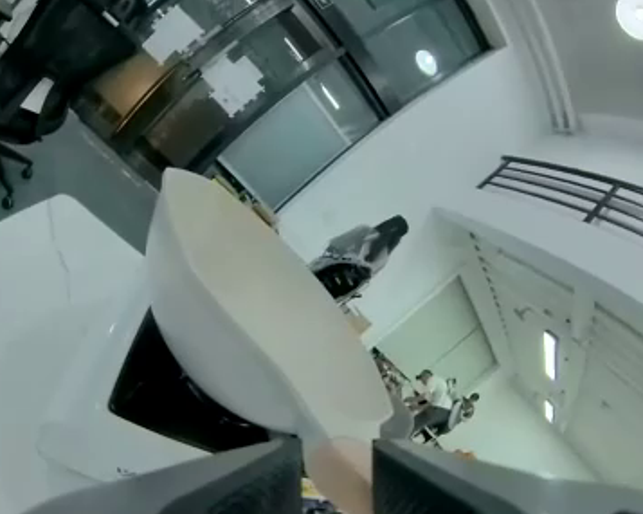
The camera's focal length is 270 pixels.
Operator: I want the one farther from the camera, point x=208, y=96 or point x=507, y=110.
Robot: point x=507, y=110
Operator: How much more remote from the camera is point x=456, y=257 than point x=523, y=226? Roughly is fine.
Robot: 1.4 meters
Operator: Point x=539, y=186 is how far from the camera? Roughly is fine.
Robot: 2.5 meters
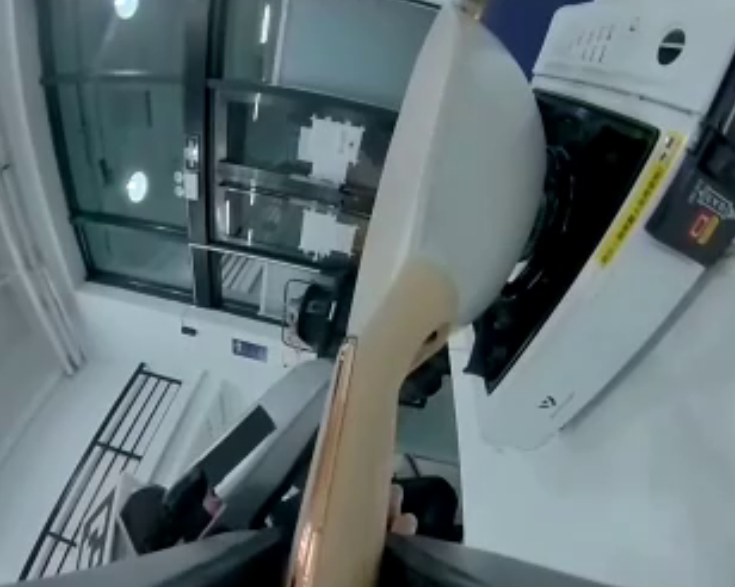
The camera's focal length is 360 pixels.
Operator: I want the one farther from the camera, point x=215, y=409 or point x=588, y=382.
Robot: point x=215, y=409
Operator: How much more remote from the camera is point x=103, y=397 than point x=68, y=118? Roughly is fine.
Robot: 1.1 meters
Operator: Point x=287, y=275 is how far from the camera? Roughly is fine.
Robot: 3.9 meters
